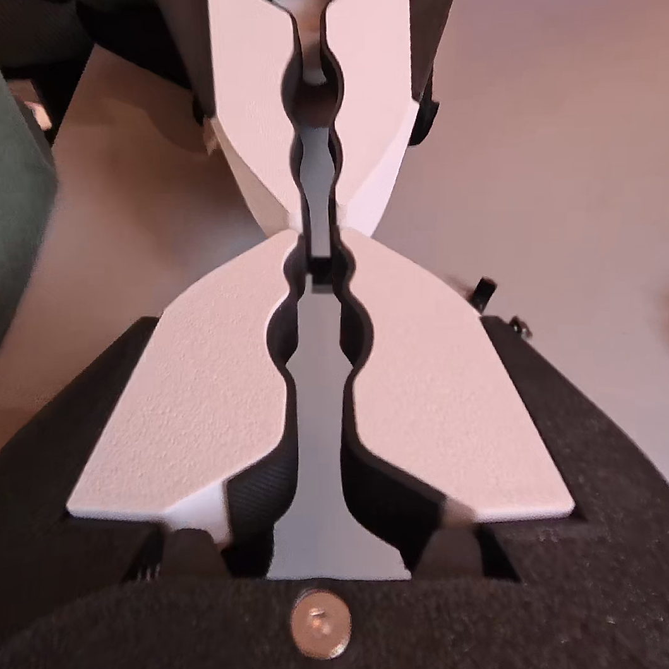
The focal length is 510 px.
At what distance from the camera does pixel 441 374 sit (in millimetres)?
85

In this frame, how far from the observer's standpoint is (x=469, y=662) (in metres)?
0.05

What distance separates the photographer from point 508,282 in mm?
237

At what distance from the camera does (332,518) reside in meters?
0.20

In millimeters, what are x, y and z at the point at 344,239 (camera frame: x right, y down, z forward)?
(2, -24, 119)

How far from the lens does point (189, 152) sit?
26.6cm

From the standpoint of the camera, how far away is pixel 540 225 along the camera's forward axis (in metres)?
0.25

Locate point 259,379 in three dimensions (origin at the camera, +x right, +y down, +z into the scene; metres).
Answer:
(-0.012, 0.006, 0.084)

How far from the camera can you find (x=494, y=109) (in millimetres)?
274

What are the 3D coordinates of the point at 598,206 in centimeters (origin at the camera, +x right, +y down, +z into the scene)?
(13.2, -6.7, 25.1)

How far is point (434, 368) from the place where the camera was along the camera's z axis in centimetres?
8.6

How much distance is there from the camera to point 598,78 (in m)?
0.28
